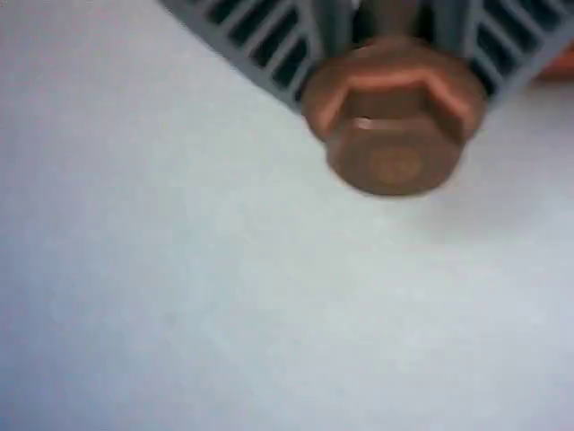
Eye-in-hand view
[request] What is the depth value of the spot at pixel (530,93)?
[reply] 5.0 in
